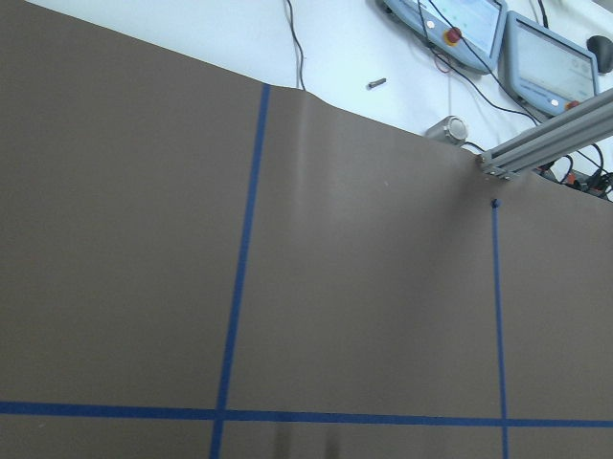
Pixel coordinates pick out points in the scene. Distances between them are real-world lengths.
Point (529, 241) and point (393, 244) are 274 millimetres apart.
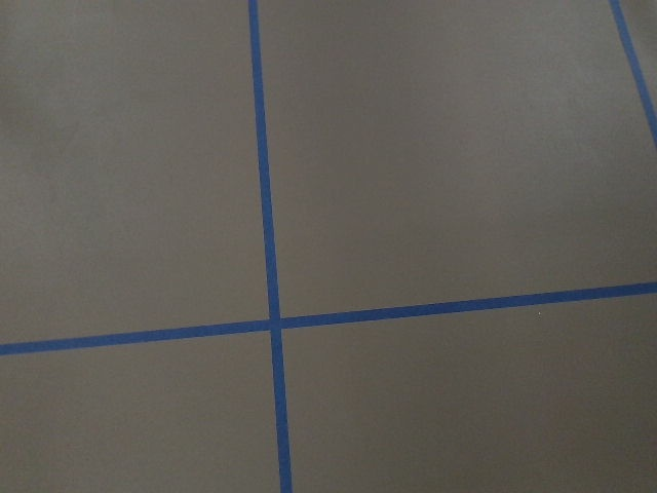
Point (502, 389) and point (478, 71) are 312 millimetres apart.
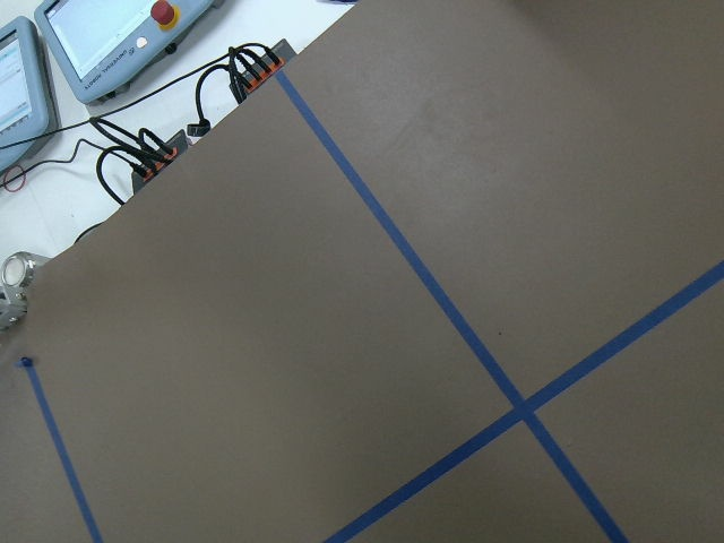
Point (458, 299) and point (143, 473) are 338 millimetres apart.
